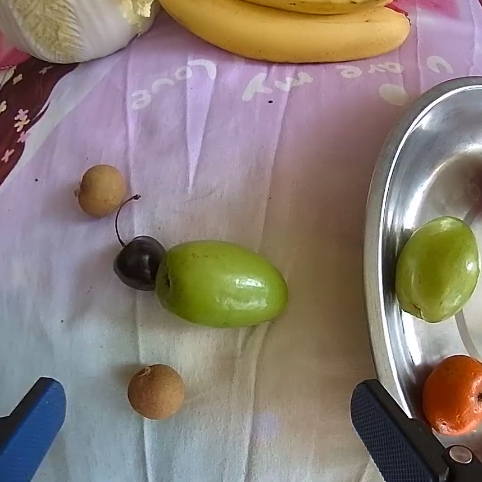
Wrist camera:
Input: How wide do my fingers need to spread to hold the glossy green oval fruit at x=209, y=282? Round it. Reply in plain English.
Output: 3 centimeters or so.
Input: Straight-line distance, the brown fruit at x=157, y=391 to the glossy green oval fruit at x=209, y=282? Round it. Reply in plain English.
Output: approx 5 centimeters
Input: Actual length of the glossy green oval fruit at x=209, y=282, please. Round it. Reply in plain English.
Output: About 6 centimeters.
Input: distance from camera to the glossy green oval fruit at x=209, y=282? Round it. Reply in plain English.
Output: Estimated at 13 centimeters.
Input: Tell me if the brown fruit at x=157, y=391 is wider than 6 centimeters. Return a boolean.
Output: false
